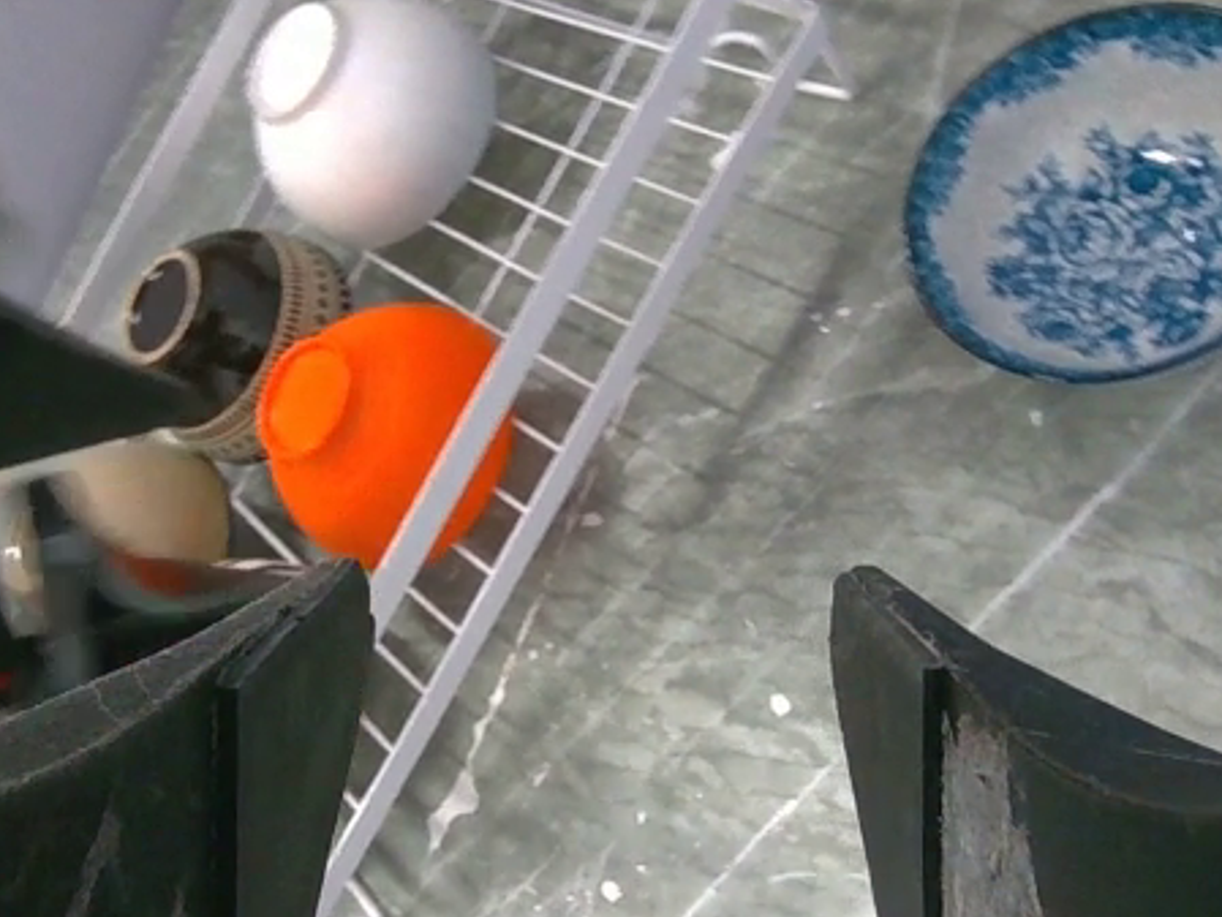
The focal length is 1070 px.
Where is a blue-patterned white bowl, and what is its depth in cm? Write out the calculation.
Pixel: (1130, 186)
Endpoints: (1045, 32), (1205, 351)
Size in pixels = √((1205 − 1045)² + (351 − 32)²) = 357 px
Real size ≈ 10.9 cm
Depth = focal length × real size / size in pixels = 1070 × 10.9 / 357 = 32.7 cm
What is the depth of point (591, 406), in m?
0.39
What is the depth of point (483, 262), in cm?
51.5
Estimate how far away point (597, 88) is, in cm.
50.6
